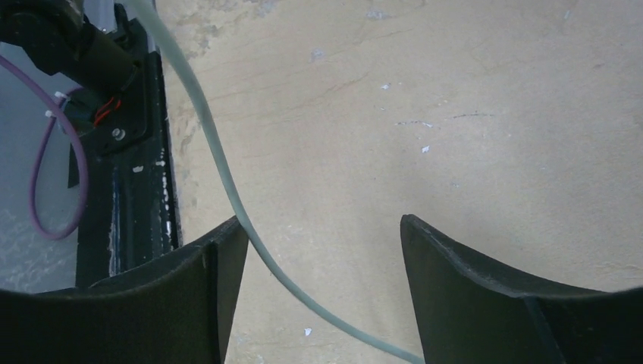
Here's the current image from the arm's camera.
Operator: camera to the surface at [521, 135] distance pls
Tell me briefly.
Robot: Looks like 24.0 centimeters.
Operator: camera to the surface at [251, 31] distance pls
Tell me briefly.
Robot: Looks like 37.2 centimeters.
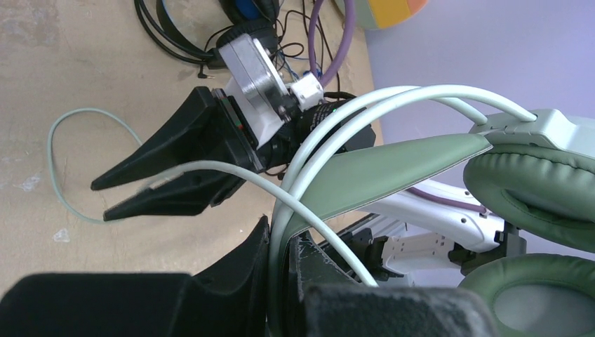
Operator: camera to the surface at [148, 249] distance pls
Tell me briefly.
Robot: Looks like 42.5 centimeters.
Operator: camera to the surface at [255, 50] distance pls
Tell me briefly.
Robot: Looks like 19.5 centimeters.
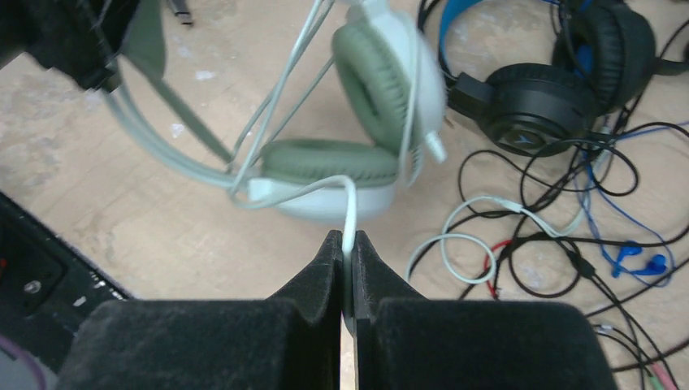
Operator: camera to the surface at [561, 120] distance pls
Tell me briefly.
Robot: Looks like 29.8 centimeters.
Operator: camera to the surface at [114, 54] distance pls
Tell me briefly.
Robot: Looks like 18.6 centimeters.
